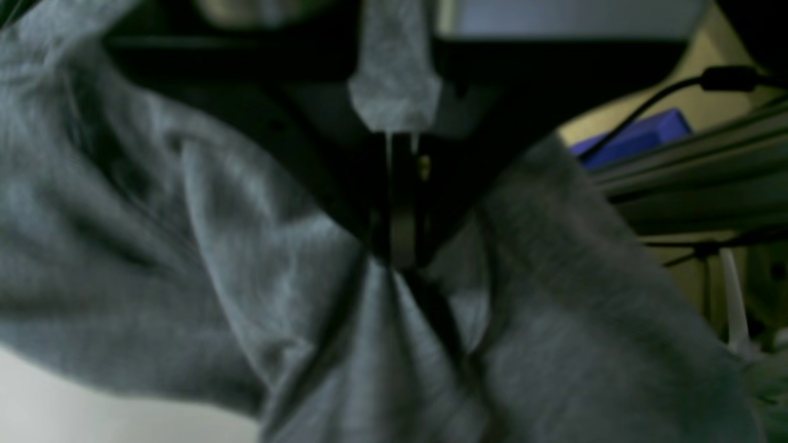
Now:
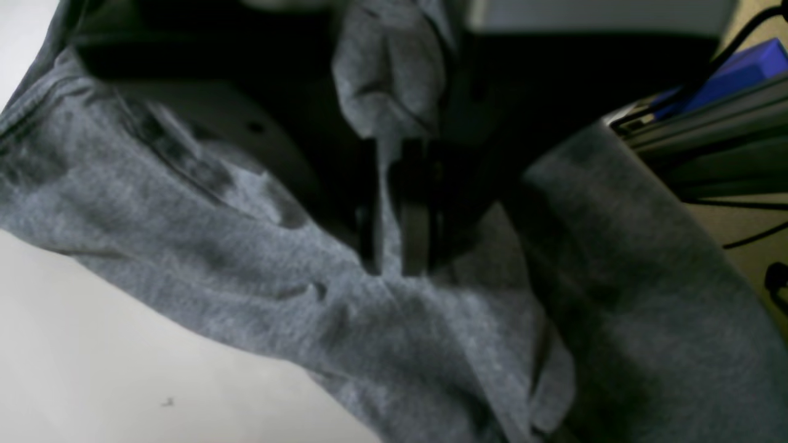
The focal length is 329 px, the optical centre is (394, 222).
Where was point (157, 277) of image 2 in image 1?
[99, 343]
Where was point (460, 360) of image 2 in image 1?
[491, 405]
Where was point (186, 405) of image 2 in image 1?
out of view
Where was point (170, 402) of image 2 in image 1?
out of view
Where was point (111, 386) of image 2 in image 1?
out of view
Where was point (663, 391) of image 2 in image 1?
[647, 407]
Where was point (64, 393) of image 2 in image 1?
out of view
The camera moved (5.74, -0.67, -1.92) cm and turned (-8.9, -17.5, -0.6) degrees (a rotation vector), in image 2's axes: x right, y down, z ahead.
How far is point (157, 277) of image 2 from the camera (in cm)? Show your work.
Match in image 1: (99, 343)
Lens distortion: small
Corrected for the turn = (99, 343) rotated by (8.9, 17.5, 0.6) degrees = (251, 269)
Shift in x = 251 - 157 = 94 px
Pixels from centre = 251 - 394 = -143 px
Depth = (focal length * move right - pixels from centre * move ahead) / shift = (329 * 5.74 - (-143) * (-1.92)) / 94 = (1888.46 - 274.56) / 94 = 1613.9 / 94 = 17.2 cm
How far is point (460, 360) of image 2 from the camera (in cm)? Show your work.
Match in image 1: (491, 405)
Lens distortion: small
Corrected for the turn = (491, 405) rotated by (8.9, 17.5, 0.6) degrees = (600, 365)
Shift in x = 600 - 460 = 140 px
Pixels from centre = 600 - 394 = 206 px
Depth = (focal length * move right - pixels from centre * move ahead) / shift = (329 * 5.74 - 206 * (-1.92)) / 140 = (1888.46 - (-395.52)) / 140 = 2283.98 / 140 = 16.3 cm
